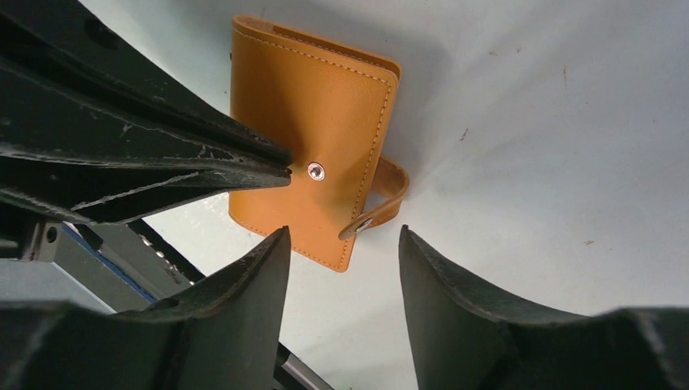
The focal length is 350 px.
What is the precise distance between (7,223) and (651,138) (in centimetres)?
23.4

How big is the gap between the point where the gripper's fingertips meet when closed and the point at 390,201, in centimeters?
2.9

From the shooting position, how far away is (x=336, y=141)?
0.466 feet

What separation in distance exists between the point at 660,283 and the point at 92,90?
0.232 metres

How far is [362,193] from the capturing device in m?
0.149

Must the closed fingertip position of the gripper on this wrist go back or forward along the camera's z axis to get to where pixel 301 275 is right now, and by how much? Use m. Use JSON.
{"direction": "forward", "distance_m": 0.078}

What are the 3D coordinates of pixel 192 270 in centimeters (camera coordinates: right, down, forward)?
(-11.7, 5.6, 26.3)

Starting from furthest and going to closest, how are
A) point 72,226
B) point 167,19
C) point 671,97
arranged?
1. point 72,226
2. point 167,19
3. point 671,97

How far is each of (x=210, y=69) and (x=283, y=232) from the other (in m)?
0.093

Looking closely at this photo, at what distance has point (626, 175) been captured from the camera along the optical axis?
0.452 ft

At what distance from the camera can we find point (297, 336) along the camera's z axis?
26.5 centimetres

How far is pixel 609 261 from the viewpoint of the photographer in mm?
158

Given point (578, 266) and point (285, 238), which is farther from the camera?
point (578, 266)

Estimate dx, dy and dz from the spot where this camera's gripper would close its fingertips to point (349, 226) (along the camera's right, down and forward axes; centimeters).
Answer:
(0.3, -0.3, 0.8)

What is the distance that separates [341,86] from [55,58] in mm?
84

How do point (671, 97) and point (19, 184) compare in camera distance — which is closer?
point (19, 184)

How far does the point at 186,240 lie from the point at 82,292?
0.172m

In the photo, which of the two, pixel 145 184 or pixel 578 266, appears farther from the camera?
pixel 578 266

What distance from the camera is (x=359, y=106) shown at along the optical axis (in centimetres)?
13.1

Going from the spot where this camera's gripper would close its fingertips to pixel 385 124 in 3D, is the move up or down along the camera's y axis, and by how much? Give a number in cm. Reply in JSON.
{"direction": "up", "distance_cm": 4.3}

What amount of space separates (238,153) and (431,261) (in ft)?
0.256

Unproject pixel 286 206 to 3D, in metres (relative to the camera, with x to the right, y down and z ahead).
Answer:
(-0.030, 0.006, 0.170)

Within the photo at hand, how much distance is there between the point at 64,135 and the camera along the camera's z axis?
8.8cm

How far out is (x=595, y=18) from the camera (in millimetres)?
116

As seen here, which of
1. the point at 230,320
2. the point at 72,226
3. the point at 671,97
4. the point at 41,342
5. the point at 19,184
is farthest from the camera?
the point at 72,226

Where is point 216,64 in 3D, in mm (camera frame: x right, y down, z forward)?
(-63, -63, 167)

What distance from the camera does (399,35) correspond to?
136 mm
